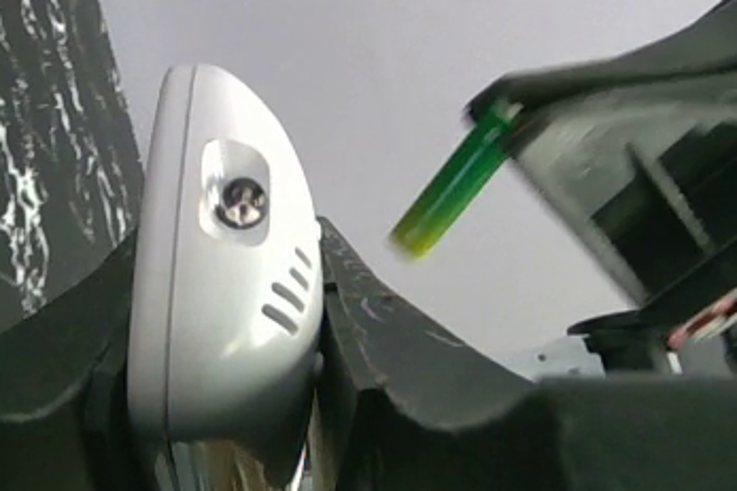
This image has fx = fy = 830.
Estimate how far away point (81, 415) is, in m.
0.07
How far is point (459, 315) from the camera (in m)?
0.83
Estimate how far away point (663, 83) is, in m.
0.20
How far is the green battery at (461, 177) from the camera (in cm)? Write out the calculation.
Real size ≈ 4.1 cm
Opposite edges: (404, 251), (510, 116)
Size in pixels = √((510 − 404)² + (251 − 116)²) = 172 px
Depth = focal length × real size ÷ size in pixels = 830 × 4.1 ÷ 172 = 19.8 cm
